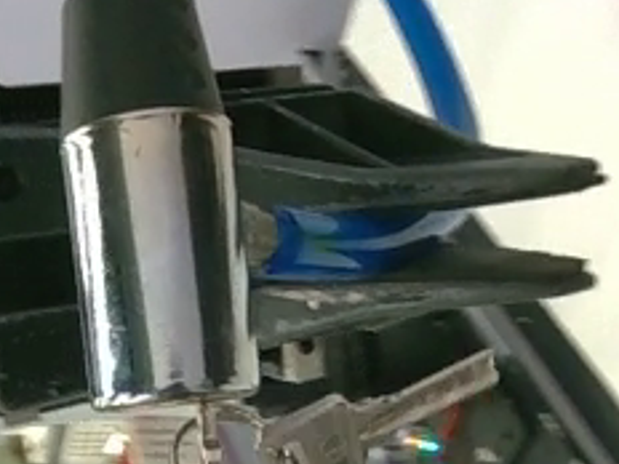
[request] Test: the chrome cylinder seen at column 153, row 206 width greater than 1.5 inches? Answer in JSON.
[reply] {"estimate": false}
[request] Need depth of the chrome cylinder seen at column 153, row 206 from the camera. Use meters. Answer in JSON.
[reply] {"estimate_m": 0.137}
